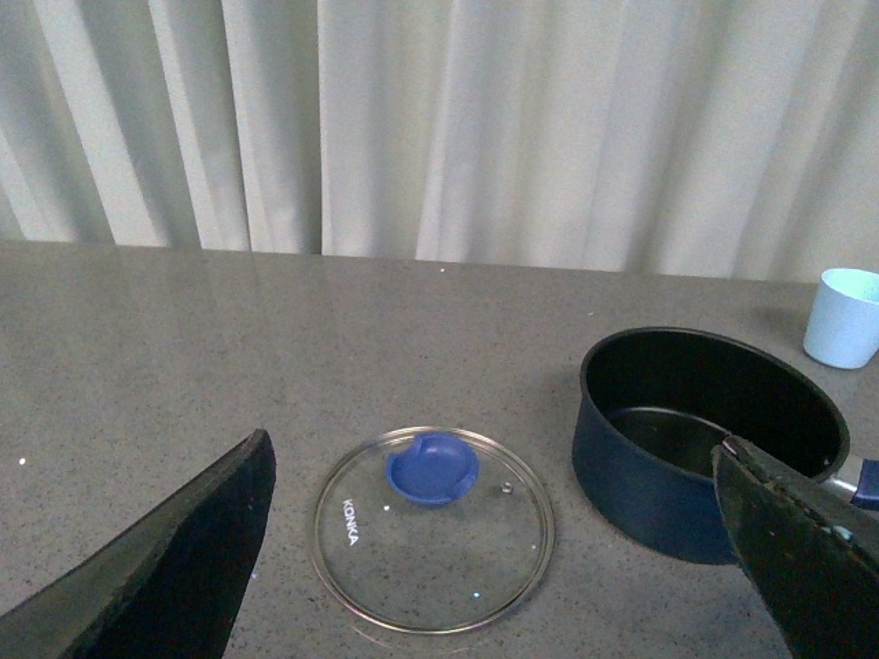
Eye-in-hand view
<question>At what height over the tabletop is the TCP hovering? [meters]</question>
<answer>I'd estimate 0.236 metres.</answer>
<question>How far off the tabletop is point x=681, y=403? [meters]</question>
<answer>It's 0.016 metres up.</answer>
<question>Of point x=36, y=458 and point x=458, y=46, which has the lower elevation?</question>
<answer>Point x=36, y=458 is lower.</answer>
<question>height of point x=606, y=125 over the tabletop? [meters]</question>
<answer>It's 0.189 metres up.</answer>
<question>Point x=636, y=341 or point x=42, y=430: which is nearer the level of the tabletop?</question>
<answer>It's point x=42, y=430.</answer>
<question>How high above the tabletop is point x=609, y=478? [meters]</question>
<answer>Its height is 0.041 metres.</answer>
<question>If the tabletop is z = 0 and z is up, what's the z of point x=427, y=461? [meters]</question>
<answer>It's 0.046 metres up.</answer>
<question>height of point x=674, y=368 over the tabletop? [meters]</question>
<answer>Its height is 0.049 metres.</answer>
